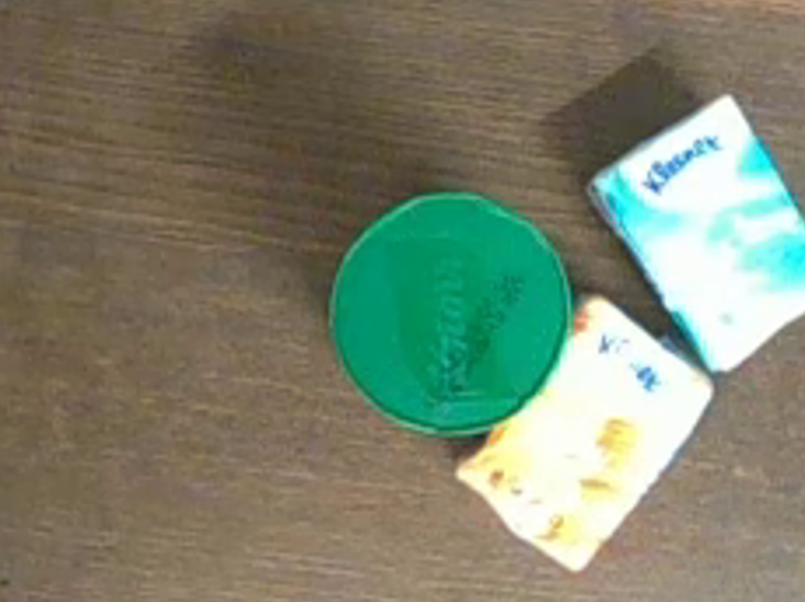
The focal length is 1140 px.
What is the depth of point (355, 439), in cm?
39.3
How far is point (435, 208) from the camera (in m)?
0.310
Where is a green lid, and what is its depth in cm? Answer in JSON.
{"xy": [453, 302], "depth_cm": 31.0}
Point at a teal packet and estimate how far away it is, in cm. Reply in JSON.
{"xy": [694, 201], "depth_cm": 36.1}
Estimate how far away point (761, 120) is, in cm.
39.1
